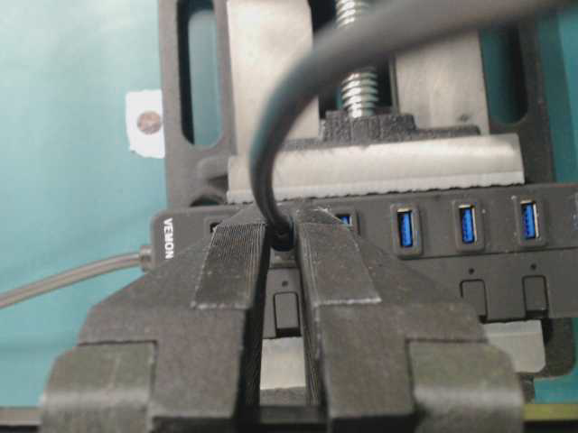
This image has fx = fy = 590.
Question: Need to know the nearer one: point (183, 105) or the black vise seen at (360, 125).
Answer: Going with the black vise seen at (360, 125).

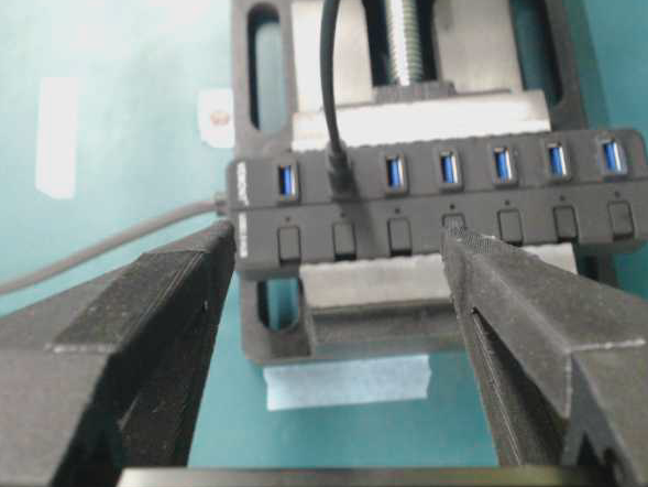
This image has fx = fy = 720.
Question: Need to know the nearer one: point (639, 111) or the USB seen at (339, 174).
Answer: Going with the USB seen at (339, 174).

